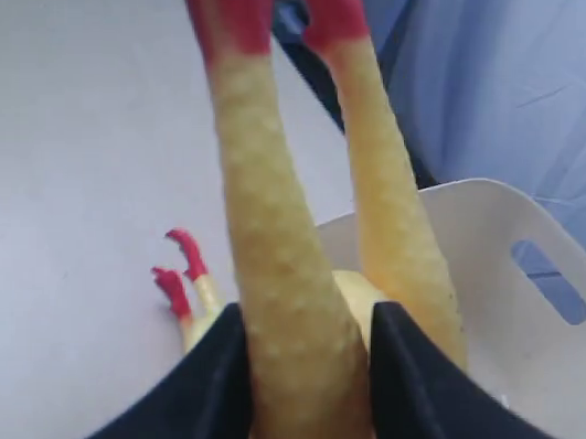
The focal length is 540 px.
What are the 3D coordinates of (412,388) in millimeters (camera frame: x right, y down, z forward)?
(18, 25, 82)

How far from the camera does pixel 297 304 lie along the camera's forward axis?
10.1 centimetres

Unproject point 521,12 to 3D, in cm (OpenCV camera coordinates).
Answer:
(26.6, -24.1, 62.0)

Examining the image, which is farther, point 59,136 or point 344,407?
point 59,136

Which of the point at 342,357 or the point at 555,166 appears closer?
the point at 342,357

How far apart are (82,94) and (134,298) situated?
238mm

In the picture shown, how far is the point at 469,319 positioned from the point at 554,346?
0.077 meters

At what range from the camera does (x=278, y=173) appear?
0.101 metres

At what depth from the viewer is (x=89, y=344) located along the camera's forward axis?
40.0 centimetres

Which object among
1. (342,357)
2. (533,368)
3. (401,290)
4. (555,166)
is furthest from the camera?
(555,166)

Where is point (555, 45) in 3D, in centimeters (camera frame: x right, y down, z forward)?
(28.5, -18.9, 57.7)

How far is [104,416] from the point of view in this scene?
1.223ft

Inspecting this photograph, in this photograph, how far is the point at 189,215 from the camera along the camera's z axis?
497 mm

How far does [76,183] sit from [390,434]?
441mm

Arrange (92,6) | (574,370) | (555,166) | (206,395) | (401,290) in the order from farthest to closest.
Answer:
(92,6) > (555,166) > (574,370) > (401,290) > (206,395)

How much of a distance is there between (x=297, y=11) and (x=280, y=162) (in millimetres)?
1137

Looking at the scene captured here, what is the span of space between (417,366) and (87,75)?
22.07 inches

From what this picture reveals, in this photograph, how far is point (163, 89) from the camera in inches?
23.31

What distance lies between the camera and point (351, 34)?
13.6cm

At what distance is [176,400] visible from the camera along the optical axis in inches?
3.18

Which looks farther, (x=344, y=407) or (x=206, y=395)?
(x=344, y=407)

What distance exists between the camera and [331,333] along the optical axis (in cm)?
10.4

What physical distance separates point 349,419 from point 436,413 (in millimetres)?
35
